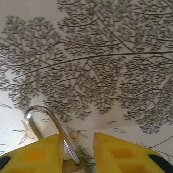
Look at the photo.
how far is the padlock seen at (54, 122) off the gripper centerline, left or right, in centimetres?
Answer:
left by 1.7 centimetres
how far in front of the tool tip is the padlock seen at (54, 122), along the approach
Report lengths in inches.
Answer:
0.4 inches
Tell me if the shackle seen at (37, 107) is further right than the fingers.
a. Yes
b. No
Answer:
b
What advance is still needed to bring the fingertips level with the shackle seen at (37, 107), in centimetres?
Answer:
1.3 centimetres
